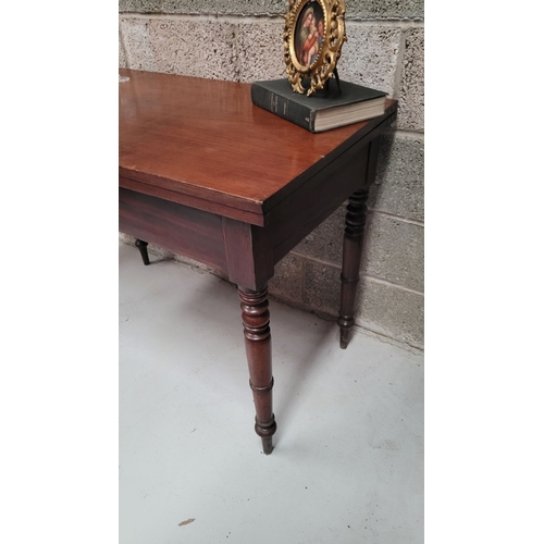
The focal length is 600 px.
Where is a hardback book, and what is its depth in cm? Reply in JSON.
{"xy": [319, 103], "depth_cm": 111.2}
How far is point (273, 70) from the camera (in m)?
1.46
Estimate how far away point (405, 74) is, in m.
1.28
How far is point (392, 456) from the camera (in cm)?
136.5
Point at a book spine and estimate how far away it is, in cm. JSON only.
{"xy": [283, 107], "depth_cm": 118.5}
